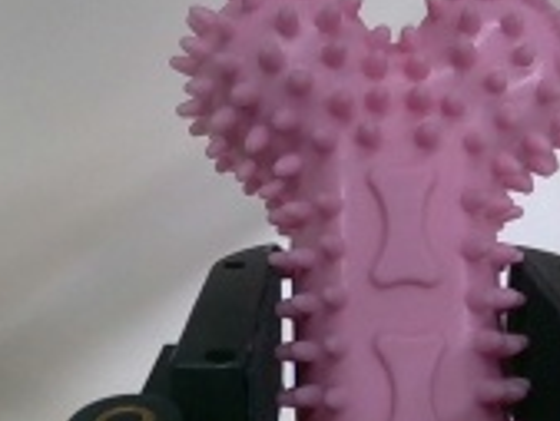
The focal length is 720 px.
Please tell me whether pixel (558, 193) or the pink spiky rubber bone toy at pixel (402, 280) is farther from the camera. Tell me briefly. Pixel (558, 193), by depth.
Estimate the camera's range to pixel (356, 74). In cm, please. Tell me briefly. I'd say 9.1 cm.
Depth of pixel (352, 336) from the viewer in cm? Tell me briefly. 8.1 cm from the camera.
